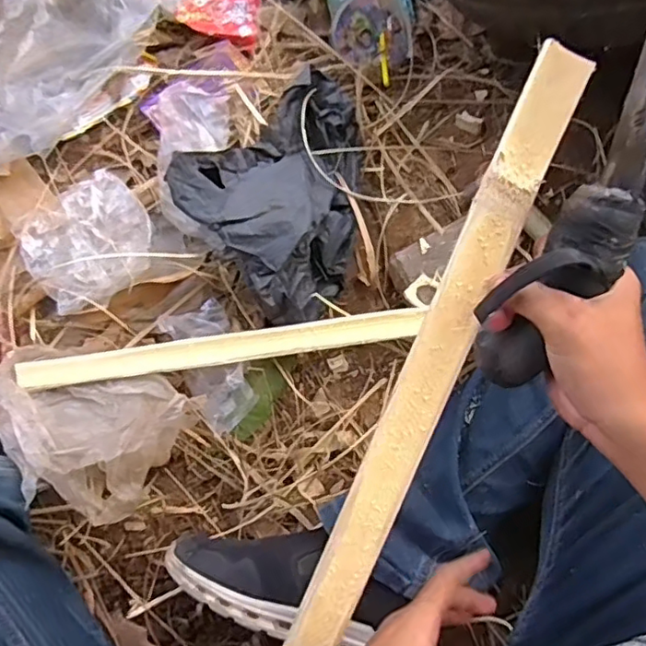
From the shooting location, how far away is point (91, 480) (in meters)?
0.607

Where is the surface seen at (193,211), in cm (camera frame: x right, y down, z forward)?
(-13.0, -11.3, 64.2)

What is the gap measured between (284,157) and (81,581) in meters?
0.491

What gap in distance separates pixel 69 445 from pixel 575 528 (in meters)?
0.478

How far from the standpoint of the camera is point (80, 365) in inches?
25.87

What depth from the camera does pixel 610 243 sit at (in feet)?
0.999

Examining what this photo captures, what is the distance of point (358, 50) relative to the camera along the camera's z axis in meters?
0.734

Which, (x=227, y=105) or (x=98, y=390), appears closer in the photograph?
(x=98, y=390)

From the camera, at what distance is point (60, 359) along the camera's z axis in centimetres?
66.0

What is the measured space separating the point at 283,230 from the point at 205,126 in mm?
169

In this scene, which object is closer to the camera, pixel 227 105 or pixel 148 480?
pixel 148 480

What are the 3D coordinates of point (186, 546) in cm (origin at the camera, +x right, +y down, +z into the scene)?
(-12.8, 21.5, 57.9)

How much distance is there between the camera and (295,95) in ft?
2.231

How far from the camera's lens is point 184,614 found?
2.052ft

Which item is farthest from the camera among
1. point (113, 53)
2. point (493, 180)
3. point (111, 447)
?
point (113, 53)

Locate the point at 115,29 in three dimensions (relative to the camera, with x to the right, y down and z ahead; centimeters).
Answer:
(-24.9, -35.7, 79.0)

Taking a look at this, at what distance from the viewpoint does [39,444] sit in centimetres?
60.2

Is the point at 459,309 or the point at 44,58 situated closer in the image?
the point at 459,309

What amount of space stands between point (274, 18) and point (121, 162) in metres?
0.259

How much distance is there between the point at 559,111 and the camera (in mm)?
332

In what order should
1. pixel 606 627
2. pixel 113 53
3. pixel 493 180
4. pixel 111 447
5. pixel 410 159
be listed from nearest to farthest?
pixel 493 180, pixel 606 627, pixel 111 447, pixel 410 159, pixel 113 53

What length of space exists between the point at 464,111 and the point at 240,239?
312mm

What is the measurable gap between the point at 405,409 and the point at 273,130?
42.3cm
